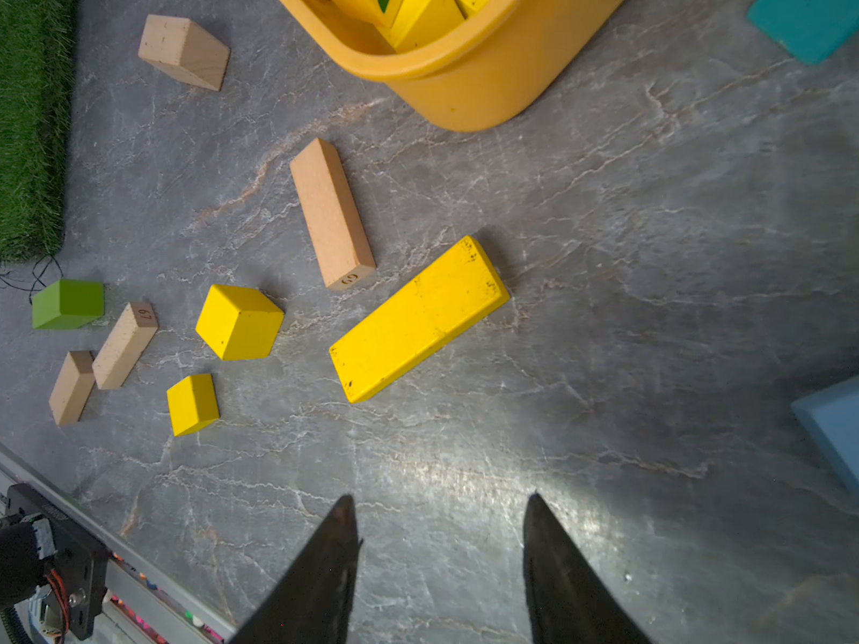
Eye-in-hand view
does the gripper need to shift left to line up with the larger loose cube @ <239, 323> Yes.
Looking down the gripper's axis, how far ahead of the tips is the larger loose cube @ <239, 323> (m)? 0.111
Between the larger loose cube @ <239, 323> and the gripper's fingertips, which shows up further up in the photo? The larger loose cube @ <239, 323>.
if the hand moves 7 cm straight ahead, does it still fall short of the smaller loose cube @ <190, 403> Yes.
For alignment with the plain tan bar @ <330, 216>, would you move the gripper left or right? left
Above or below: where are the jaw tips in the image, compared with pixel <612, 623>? Above.
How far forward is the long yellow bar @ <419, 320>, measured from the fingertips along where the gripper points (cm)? 8.0
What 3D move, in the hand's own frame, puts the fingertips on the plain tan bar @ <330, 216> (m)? left 0.057, then up 0.046, then forward 0.126
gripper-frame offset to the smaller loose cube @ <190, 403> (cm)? left 16.1, then down 6.6, then forward 12.2
